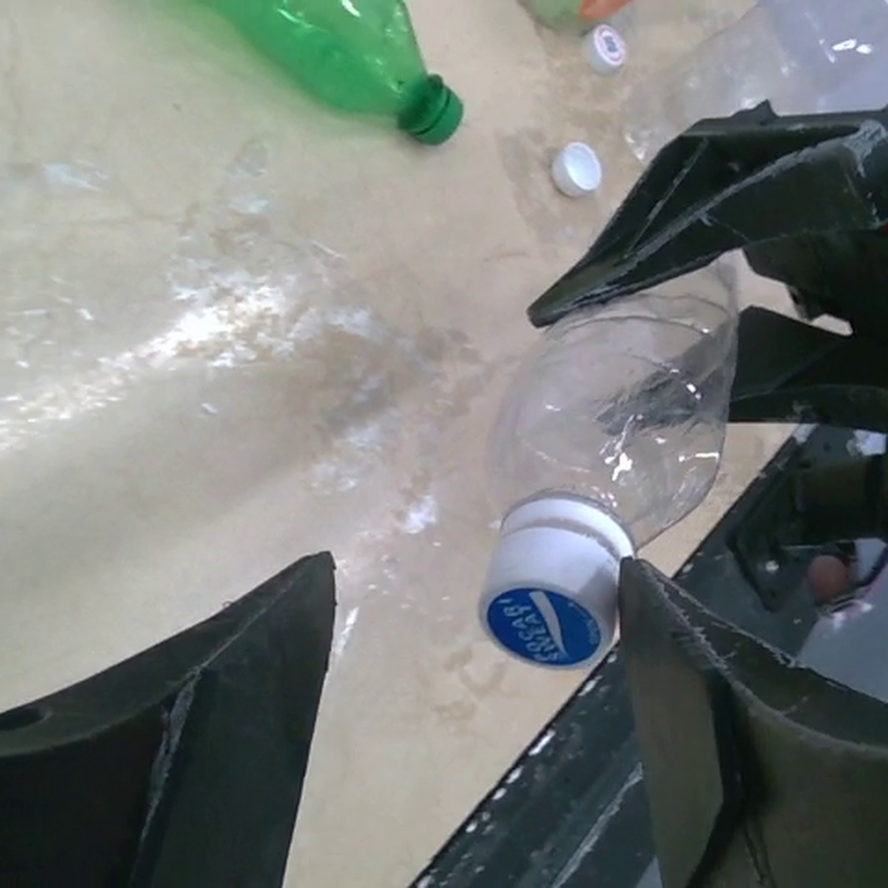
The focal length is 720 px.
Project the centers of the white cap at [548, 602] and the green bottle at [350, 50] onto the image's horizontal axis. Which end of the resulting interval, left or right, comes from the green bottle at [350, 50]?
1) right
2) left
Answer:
2
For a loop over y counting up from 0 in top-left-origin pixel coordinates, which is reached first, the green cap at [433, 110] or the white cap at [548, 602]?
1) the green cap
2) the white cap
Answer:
1
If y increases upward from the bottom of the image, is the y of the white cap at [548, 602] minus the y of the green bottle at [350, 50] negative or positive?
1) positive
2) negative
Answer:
2
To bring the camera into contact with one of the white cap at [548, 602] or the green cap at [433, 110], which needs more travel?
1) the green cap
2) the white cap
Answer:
1
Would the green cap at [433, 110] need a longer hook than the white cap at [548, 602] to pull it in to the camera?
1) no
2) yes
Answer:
2
